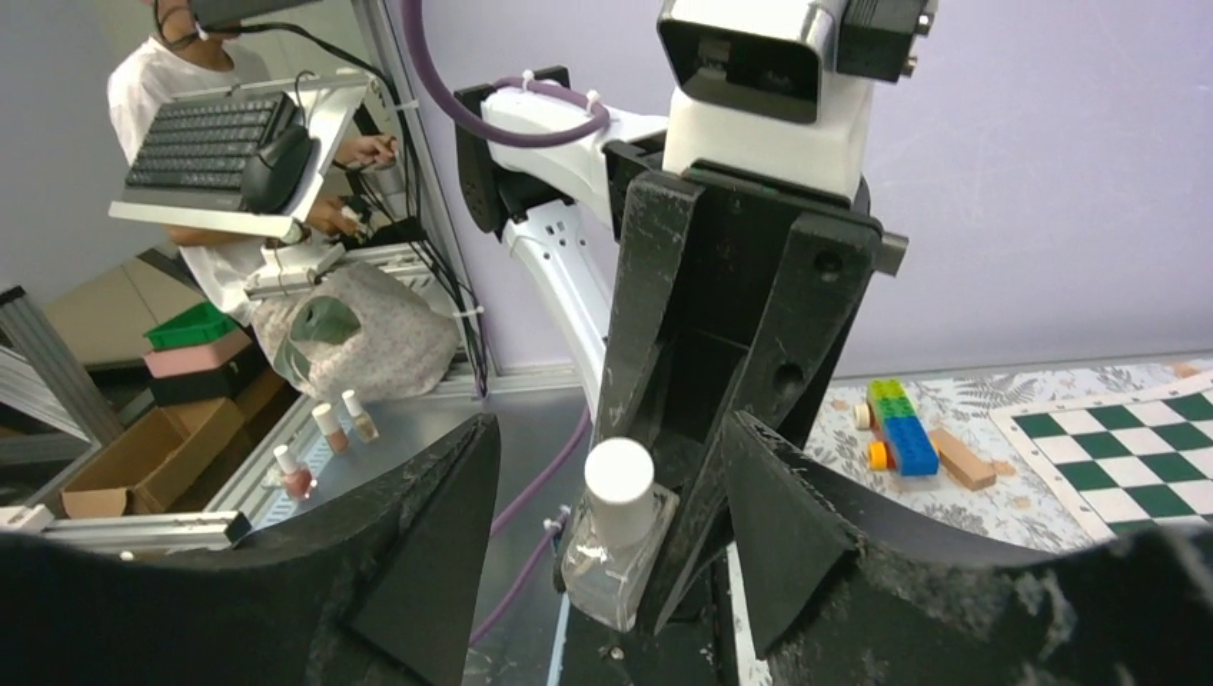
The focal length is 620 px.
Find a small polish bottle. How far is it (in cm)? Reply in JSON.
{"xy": [364, 425], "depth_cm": 77.5}
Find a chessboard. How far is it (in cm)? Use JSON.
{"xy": [1117, 449], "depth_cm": 58.6}
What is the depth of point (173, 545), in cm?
66.9
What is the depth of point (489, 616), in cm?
53.3
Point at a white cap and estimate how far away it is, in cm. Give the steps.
Pixel: (617, 463)
Opposite edges: (589, 493), (651, 491)
Span in the image = √((651 - 589)² + (493 - 491)²) = 62 px
Real span ≈ 1.4 cm
Depth = focal length · real span / span in the image = 620 · 1.4 / 62 = 14.0 cm
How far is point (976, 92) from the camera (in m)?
0.64
